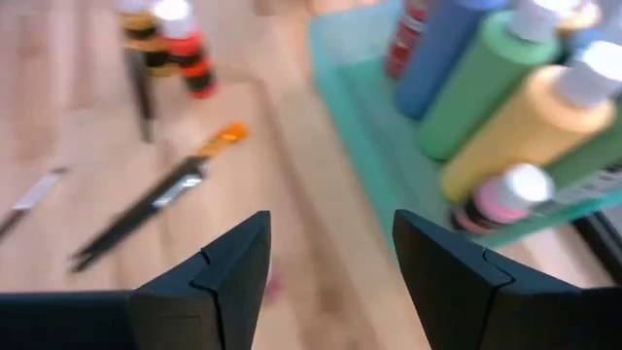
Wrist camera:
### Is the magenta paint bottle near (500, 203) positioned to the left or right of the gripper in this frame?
right

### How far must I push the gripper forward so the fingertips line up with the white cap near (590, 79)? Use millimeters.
72 millimeters

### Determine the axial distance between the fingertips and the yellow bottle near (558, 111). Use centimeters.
8.3 centimeters

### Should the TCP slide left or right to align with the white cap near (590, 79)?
right

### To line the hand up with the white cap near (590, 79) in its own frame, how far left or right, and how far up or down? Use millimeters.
136 millimeters right and 44 millimeters up

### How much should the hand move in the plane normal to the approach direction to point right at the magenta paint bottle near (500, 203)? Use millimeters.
116 millimeters right and 36 millimeters down

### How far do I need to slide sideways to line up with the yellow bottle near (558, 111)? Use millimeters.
132 millimeters right

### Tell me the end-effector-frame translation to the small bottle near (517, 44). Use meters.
0.120 meters right, 0.062 meters up and 0.114 meters forward

